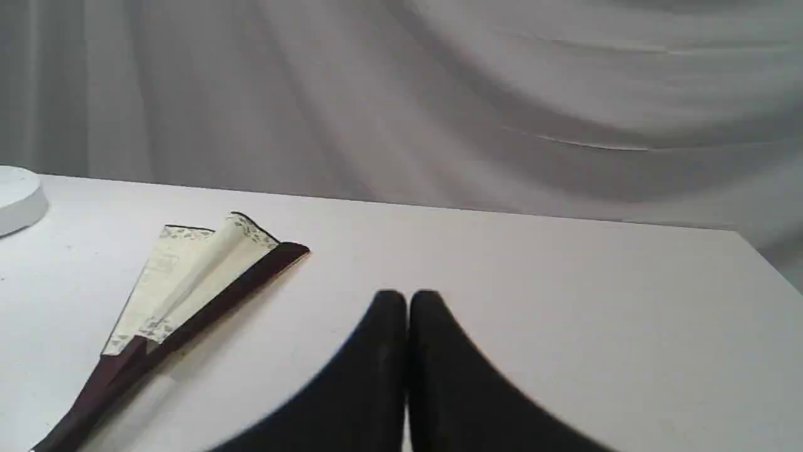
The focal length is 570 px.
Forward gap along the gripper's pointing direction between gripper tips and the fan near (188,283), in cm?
32.6 centimetres

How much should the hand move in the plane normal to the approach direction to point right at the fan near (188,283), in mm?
left by 181 millimetres / down by 163 millimetres

